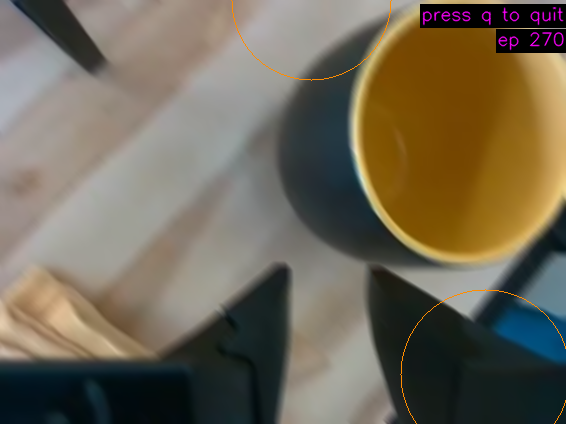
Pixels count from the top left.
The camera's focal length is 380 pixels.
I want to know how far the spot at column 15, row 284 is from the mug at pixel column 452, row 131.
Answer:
Roughly 226 mm
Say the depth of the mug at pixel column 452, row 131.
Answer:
Roughly 174 mm
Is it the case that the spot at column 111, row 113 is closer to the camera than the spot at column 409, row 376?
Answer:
No
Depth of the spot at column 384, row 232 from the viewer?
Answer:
Roughly 123 mm
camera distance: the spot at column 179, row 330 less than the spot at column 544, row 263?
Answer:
Yes
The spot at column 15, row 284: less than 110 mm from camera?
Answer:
No
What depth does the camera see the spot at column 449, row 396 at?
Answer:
Roughly 60 mm
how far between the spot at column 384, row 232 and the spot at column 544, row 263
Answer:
Roughly 216 mm
